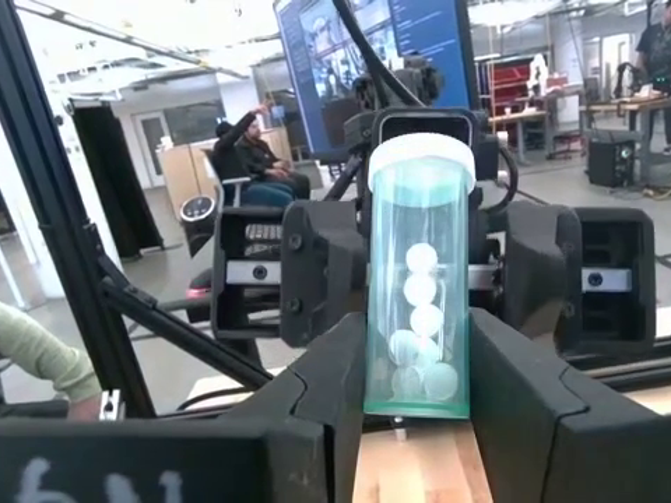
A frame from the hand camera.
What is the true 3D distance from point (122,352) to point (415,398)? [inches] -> Around 19.9 inches.
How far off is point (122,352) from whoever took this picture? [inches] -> Around 20.5 inches.
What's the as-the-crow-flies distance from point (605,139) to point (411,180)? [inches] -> Around 203.7 inches.
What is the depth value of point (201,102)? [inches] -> Around 191.3 inches.
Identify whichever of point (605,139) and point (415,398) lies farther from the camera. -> Point (605,139).
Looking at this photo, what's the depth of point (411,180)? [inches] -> Around 4.0 inches.
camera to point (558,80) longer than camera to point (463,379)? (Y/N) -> Y.
